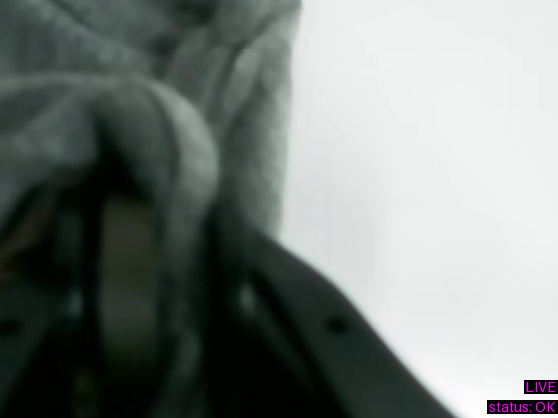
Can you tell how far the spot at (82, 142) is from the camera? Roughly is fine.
It's 10 cm away.
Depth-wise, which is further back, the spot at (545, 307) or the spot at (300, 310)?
The spot at (545, 307) is further.
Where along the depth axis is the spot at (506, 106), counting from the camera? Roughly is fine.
21 cm, roughly.
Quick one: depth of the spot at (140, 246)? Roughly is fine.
It's roughly 9 cm from the lens.
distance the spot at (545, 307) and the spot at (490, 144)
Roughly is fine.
Best guess: 5 cm.
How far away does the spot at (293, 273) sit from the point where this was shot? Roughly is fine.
That's 9 cm.
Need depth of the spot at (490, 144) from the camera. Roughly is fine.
About 21 cm.
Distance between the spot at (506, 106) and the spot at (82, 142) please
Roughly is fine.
They're about 15 cm apart.
